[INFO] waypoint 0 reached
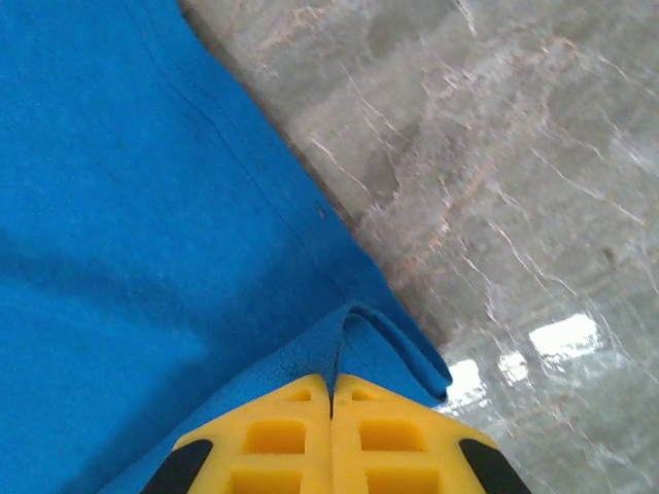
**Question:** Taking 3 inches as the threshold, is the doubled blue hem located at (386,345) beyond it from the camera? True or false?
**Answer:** True.

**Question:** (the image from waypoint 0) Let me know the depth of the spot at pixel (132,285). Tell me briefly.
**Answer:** It's roughly 6.7 inches from the lens.

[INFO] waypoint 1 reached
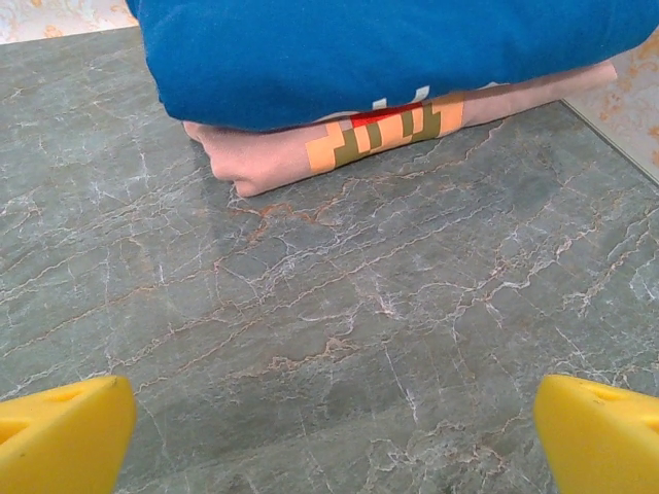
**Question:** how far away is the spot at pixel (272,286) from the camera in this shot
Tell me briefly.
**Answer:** Close to 7.2 inches.

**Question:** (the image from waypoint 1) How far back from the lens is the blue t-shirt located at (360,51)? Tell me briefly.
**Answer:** 7.0 inches or so.

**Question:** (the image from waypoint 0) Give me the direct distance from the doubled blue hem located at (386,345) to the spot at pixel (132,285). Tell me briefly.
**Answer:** Close to 4.3 inches.

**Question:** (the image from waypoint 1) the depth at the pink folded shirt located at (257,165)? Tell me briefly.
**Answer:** Its depth is about 7.9 inches.

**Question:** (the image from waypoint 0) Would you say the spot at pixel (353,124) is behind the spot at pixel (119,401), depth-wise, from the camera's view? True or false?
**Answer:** False.

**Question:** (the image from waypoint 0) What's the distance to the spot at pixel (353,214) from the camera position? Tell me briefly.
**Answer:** I'd estimate 5.8 inches.

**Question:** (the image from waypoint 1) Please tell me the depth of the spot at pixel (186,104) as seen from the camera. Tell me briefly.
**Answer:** I'd say 6.8 inches.

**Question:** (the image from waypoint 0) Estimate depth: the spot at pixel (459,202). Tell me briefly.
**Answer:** That's 5.4 inches.

